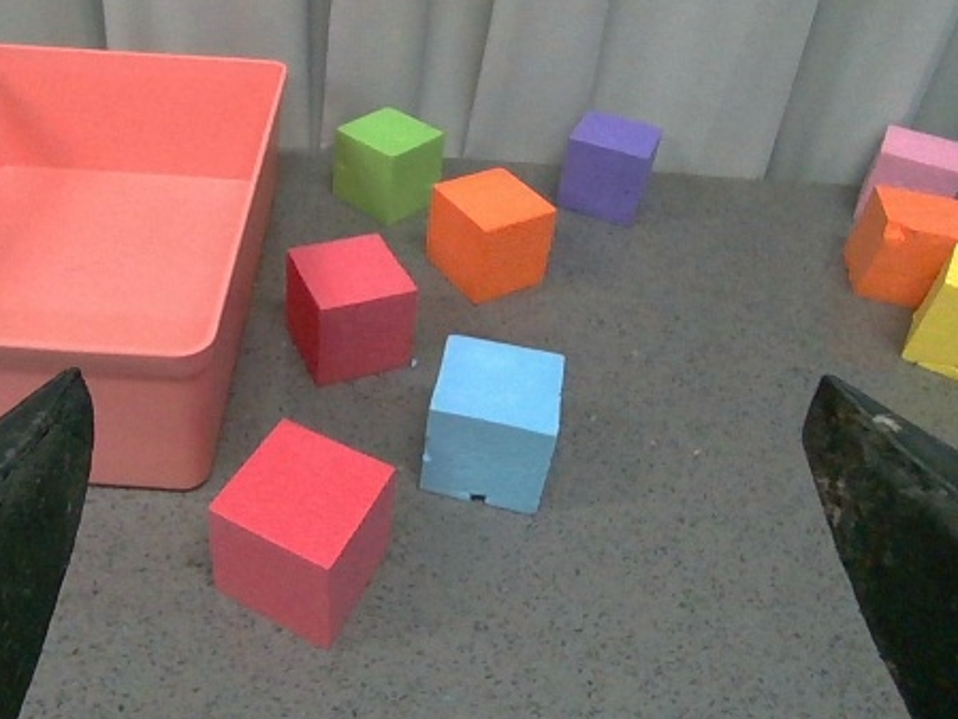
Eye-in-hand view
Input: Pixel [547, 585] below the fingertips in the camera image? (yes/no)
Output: Yes.
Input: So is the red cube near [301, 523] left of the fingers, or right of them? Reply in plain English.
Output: The red cube near [301, 523] is positioned to the gripper's left.
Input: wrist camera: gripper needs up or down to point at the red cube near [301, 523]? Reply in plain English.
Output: From the wrist cam's viewpoint, getting the tool on the red cube near [301, 523] means going down.
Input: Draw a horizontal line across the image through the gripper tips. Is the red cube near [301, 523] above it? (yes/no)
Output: No.
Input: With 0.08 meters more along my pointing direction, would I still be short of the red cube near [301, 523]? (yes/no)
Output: Yes
